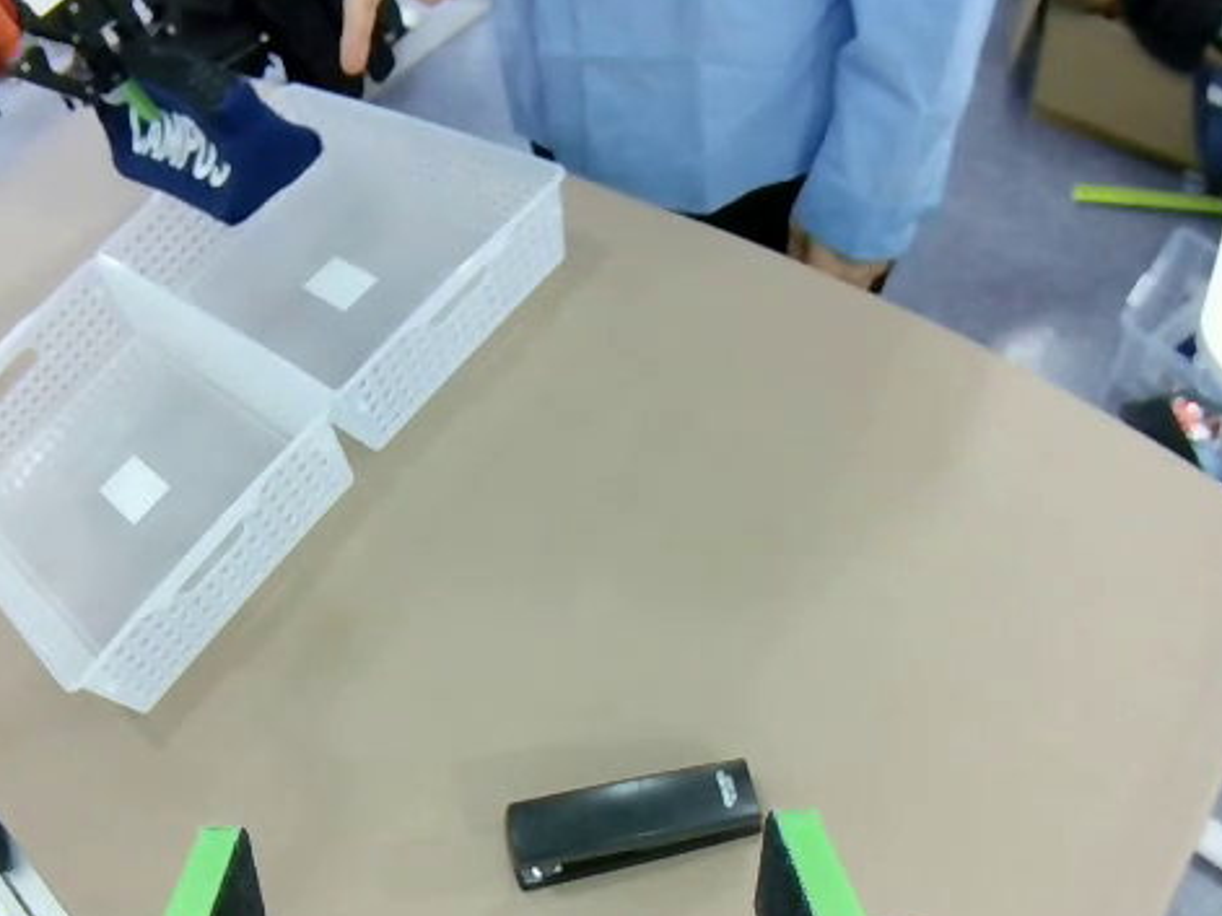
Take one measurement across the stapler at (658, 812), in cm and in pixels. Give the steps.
True span ≈ 11.2 cm
Edge pixels: (509, 849), (753, 790)
Span in pixels = √((753 - 509)² + (849 - 790)²) = 251 px
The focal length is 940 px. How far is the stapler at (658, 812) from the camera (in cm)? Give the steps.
Distance = focal length · true span / span in pixels = 940 · 11.2 / 251 = 41.9 cm
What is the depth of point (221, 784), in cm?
50.1
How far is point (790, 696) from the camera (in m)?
0.452
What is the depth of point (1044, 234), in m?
1.661
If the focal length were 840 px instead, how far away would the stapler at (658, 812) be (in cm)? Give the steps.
Distance = focal length · true span / span in pixels = 840 · 11.2 / 251 = 37.5 cm
